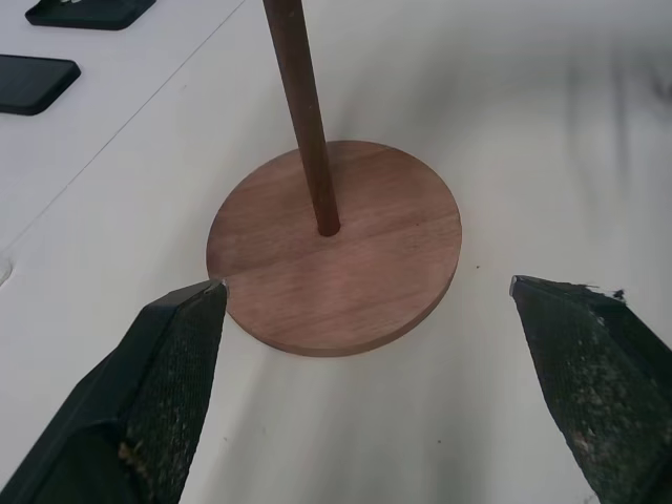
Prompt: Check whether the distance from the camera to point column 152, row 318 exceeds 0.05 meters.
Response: Yes.

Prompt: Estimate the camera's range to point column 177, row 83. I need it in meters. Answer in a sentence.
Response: The z-distance from the camera to point column 177, row 83 is 0.364 meters.

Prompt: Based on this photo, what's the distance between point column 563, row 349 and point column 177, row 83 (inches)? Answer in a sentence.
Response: A string stretched from point column 563, row 349 to point column 177, row 83 would measure 14.9 inches.

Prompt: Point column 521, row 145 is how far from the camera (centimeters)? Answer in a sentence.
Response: In this image, the depth of point column 521, row 145 is roughly 25.3 centimeters.

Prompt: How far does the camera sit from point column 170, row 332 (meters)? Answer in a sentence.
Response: The camera sees point column 170, row 332 at a depth of 0.070 meters.

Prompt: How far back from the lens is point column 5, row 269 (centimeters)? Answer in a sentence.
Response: In this image, the depth of point column 5, row 269 is roughly 27.0 centimeters.

